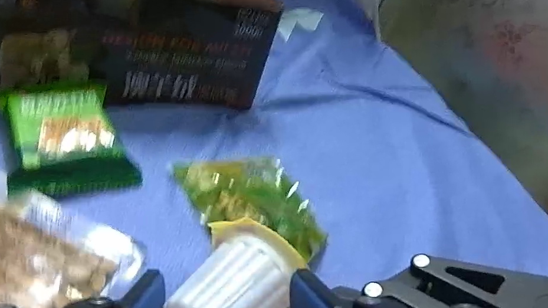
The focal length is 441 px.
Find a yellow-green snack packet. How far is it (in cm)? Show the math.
Pixel: (253, 201)
Edges: (171, 173), (318, 223)
Size in the image = √((318 − 171)² + (223 − 173)²) = 155 px
Physical size ≈ 8.9 cm
Distance = focal length × physical size ÷ size in the image = 441 × 8.9 ÷ 155 = 25.3 cm
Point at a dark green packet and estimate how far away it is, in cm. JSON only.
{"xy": [67, 138], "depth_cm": 21.7}
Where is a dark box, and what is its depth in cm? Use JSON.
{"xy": [123, 44], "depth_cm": 25.8}
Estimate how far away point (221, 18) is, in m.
0.270
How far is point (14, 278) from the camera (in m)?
0.159
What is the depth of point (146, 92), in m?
0.286
